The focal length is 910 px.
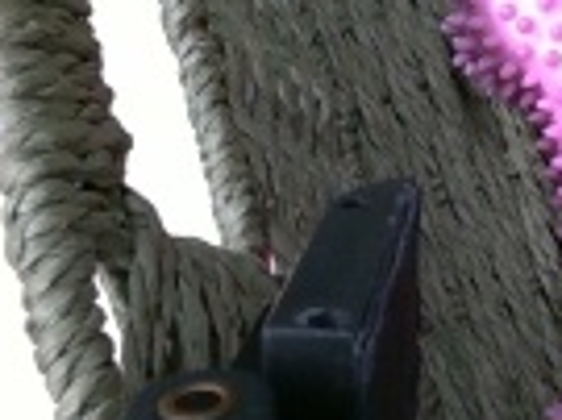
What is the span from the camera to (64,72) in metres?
0.103

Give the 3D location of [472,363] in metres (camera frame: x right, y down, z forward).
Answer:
(0.041, 0.033, 0.189)

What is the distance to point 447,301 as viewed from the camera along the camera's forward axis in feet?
0.633

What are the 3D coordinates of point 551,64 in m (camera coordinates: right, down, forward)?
(0.050, -0.027, 0.162)

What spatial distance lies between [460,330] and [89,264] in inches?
4.56

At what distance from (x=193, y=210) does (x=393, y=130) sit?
0.055 m

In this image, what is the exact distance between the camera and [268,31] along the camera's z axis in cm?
18.4

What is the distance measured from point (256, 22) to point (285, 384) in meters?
0.117

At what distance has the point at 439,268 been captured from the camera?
0.194m

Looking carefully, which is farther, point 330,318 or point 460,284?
point 460,284

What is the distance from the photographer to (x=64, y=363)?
0.077m

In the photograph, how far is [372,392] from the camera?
0.240 feet

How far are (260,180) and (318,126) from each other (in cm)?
4.7

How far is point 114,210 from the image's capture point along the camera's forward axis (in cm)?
9.4

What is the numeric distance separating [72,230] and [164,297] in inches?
0.65

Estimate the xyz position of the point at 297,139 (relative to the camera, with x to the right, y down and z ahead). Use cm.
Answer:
(0.4, -1.3, 17.5)

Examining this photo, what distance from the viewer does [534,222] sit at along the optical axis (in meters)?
0.187

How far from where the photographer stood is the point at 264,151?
0.493 ft
